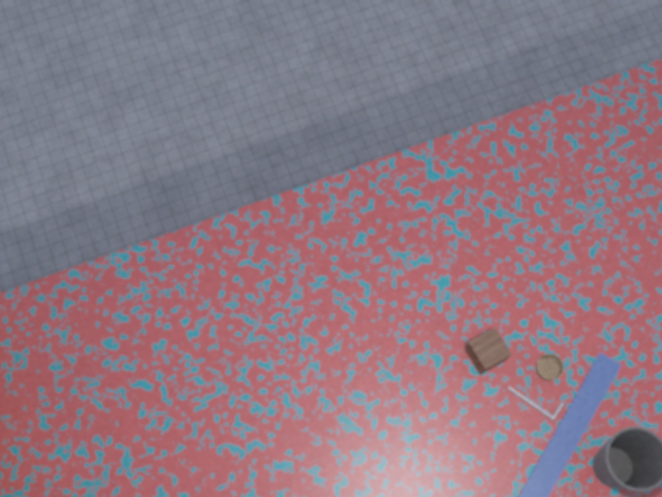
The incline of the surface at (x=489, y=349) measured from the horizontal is 0 deg.
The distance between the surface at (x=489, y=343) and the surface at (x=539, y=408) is 10.2 cm.
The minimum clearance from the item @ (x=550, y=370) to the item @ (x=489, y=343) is 3.5 cm.
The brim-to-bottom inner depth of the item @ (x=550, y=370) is 1.2 cm.
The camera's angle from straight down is 19 deg.
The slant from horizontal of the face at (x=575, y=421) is 1 deg.
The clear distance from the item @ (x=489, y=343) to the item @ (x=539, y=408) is 2.9 cm.
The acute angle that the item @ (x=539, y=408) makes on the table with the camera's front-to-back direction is 55 deg.
